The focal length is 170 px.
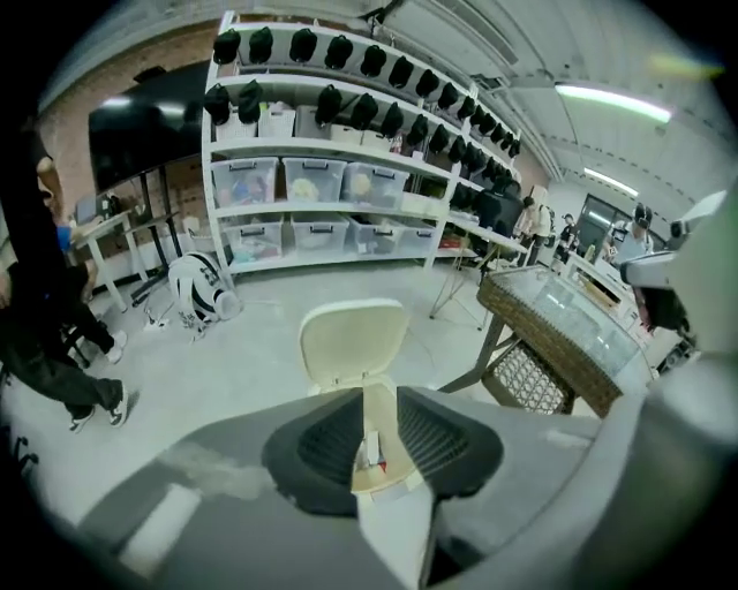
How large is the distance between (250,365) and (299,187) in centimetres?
114.0

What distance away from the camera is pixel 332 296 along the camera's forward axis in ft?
4.156

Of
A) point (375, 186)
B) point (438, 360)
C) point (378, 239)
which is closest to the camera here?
point (438, 360)

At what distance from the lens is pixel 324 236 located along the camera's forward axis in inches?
49.32

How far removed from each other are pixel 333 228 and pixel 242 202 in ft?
2.180

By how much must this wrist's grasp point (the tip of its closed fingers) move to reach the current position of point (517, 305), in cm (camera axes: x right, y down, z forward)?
(28.6, -4.5, 18.6)

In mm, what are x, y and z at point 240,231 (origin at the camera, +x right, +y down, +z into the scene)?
(-915, -490, 983)

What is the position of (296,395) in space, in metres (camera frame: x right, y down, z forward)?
(-0.345, 0.428, 0.698)

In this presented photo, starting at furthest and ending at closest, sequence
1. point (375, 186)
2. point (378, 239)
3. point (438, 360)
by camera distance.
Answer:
1. point (378, 239)
2. point (375, 186)
3. point (438, 360)

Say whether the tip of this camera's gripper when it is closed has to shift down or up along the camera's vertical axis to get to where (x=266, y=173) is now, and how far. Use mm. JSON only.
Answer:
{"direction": "up", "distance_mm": 865}

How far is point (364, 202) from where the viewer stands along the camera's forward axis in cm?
119.5

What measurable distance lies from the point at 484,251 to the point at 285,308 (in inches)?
78.05

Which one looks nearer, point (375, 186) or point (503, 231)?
point (375, 186)

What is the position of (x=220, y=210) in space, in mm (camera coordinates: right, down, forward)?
(-985, -595, 836)

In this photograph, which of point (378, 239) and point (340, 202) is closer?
point (340, 202)

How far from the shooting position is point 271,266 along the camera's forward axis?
124.8cm

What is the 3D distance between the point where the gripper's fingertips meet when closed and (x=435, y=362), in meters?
0.969

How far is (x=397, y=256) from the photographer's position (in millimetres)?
1646

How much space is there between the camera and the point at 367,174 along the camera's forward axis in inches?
41.40

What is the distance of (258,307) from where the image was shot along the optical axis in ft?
3.484

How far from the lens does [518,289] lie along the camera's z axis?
1.072 feet

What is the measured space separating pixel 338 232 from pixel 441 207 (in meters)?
0.964

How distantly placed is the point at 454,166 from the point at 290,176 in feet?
4.701

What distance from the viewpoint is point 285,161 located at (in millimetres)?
854

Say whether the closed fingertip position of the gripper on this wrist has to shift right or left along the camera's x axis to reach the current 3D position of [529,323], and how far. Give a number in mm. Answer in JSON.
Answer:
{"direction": "right", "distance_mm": 303}

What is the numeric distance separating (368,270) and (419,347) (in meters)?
0.926

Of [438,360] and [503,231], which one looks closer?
[438,360]
